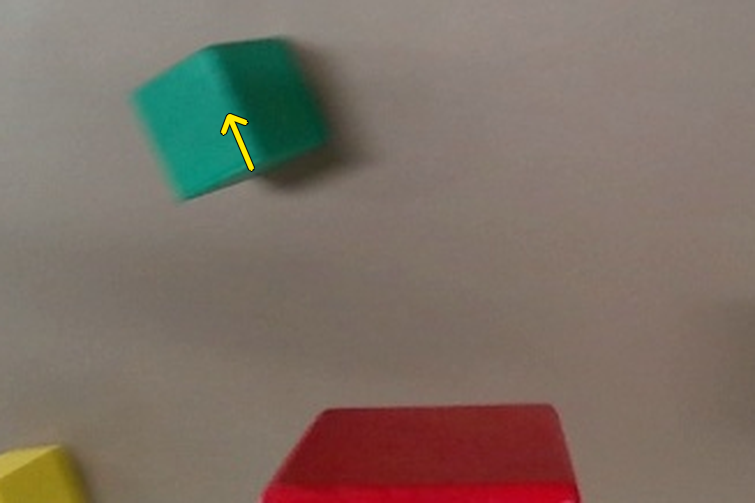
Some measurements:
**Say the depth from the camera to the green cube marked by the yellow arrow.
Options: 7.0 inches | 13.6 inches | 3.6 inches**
13.6 inches

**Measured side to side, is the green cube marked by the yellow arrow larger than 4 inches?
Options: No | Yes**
No

